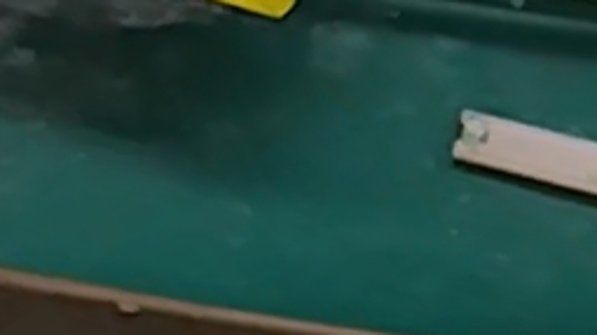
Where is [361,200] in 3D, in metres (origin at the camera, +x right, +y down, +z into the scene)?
(0.020, 0.010, 0.412)

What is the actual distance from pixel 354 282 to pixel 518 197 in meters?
0.06

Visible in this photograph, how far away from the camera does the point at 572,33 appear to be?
42.0cm

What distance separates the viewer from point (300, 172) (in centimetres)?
41.6

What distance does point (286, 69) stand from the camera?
42.3 cm

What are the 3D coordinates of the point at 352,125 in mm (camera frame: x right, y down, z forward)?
(17, -13, 416)

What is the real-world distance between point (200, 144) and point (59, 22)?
0.202 feet

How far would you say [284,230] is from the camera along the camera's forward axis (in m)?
0.41

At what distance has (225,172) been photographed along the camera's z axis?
418 millimetres

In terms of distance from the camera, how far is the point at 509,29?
1.376ft

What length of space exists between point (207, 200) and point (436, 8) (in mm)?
96

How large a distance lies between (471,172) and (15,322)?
0.768 feet

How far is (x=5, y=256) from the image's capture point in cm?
41.5

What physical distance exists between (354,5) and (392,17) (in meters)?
0.01

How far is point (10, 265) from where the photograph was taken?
416 mm

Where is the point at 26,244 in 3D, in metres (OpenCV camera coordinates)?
(-0.083, 0.024, 0.416)

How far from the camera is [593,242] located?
403 millimetres

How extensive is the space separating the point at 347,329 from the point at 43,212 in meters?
0.10
